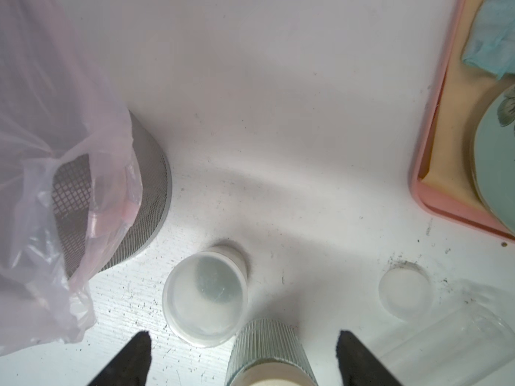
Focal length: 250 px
I need to move sideways to line up with the loose translucent lid, and the move is 7.7 in right.
Measured from the camera, the loose translucent lid is 11.9 in away.
